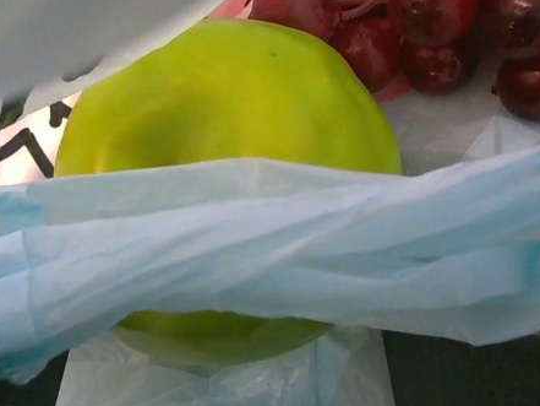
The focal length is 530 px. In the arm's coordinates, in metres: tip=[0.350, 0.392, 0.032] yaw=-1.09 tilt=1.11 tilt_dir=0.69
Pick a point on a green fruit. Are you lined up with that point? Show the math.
Green fruit: at (245, 91)
Where the gripper would land, going straight down: (229, 217)
Offset right in the picture ≈ 0.028 m
Offset up in the picture ≈ 0.018 m
Picture right, in the arm's axes = (cos(yaw), sin(yaw)) = (cos(-1.09), sin(-1.09)) = (0.462, -0.887)
Picture up, in the arm's axes = (-sin(yaw), cos(yaw)) = (0.887, 0.462)
Move = offset right × picture right + offset up × picture up = 0.028 × (0.462, -0.887) + 0.018 × (0.887, 0.462) = (0.029, -0.017) m
Target = tip + move = (0.350, 0.392) + (0.029, -0.017) = (0.379, 0.375) m
Length of the move = √(0.029² + (-0.017)²) = 0.034 m
Lined up (within 0.02 m)? 0.034 ≥ 0.02, so no
